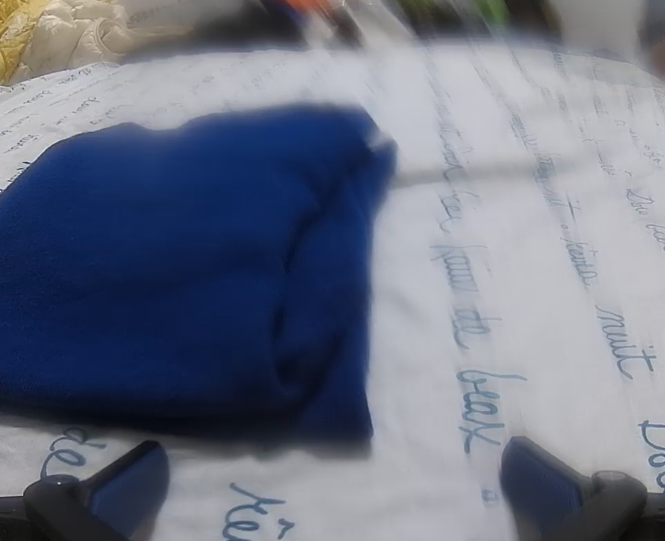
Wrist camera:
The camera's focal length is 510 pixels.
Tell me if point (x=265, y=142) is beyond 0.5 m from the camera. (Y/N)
N
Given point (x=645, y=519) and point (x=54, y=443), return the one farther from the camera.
The more distant is point (x=54, y=443).
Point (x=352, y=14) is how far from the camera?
I'd say 0.820 m.
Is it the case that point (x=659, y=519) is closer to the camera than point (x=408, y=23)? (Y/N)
Y
